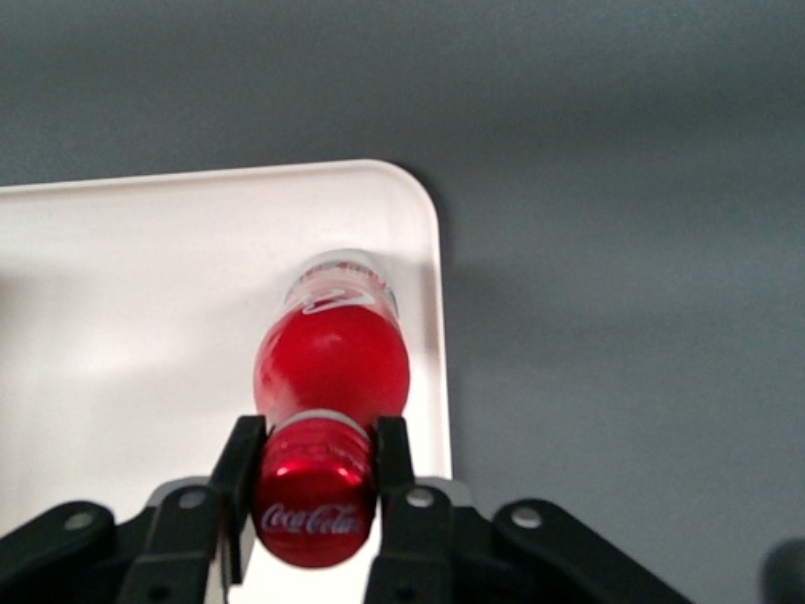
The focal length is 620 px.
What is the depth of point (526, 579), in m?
0.095
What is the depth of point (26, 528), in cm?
10.2
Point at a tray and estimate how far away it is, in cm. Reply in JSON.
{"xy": [106, 309], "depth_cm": 31.6}
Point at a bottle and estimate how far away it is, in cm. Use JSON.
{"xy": [332, 359], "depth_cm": 17.2}
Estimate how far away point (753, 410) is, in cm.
31.8
